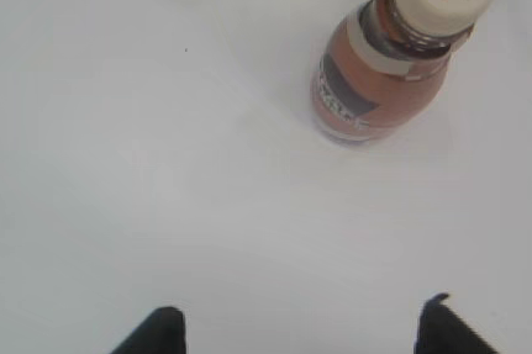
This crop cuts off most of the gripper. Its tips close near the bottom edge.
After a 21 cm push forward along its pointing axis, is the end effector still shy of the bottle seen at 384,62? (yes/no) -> No
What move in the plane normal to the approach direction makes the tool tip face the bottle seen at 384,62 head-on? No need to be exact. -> Needs 3 cm to the right and 3 cm up to point at the bottle seen at 384,62.
